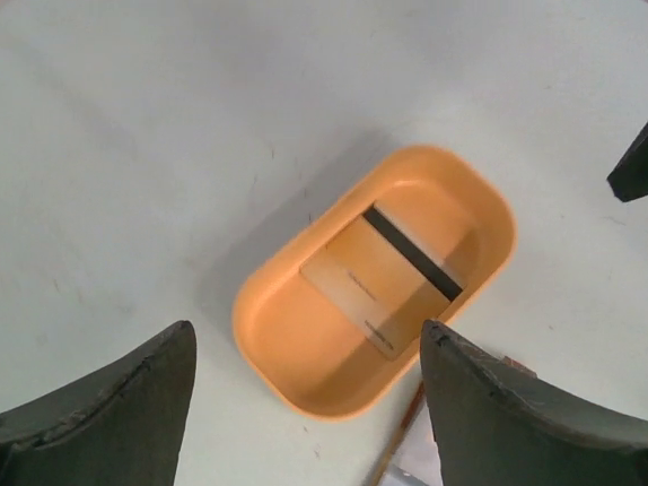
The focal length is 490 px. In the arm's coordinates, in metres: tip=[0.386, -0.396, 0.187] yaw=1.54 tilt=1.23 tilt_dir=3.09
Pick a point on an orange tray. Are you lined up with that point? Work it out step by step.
Orange tray: at (325, 369)
Going straight down, the gripper lands at: (298, 389)
Error right in the image ≈ 0.017 m
Error up in the image ≈ 0.013 m
Image right, in the arm's axes = (cos(yaw), sin(yaw)) = (cos(1.54), sin(1.54)) = (0.031, 1.000)
Image up, in the arm's axes = (-sin(yaw), cos(yaw)) = (-1.000, 0.031)
Move = error right · image right + error up · image up = 0.017 · (0.031, 1.000) + 0.013 · (-1.000, 0.031) = (-0.012, 0.017) m
New position = tip + move = (0.386, -0.396) + (-0.012, 0.017) = (0.374, -0.379) m
Distance to move = √((-0.012)² + 0.017²) = 0.021 m
Lined up (within 0.02 m)? 0.021 ≥ 0.02, so no
